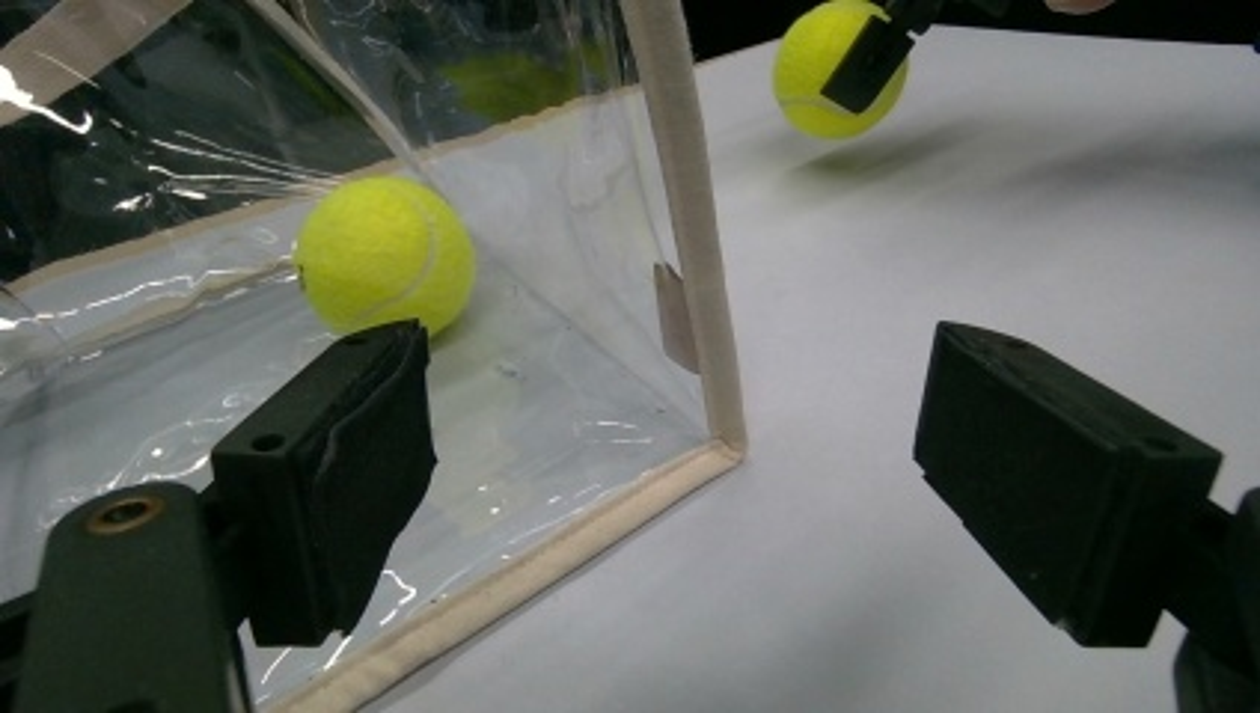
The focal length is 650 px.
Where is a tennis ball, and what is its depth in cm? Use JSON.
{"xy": [381, 254], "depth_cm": 22.8}
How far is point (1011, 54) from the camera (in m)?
0.516
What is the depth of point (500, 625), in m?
0.161
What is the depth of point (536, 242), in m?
0.330
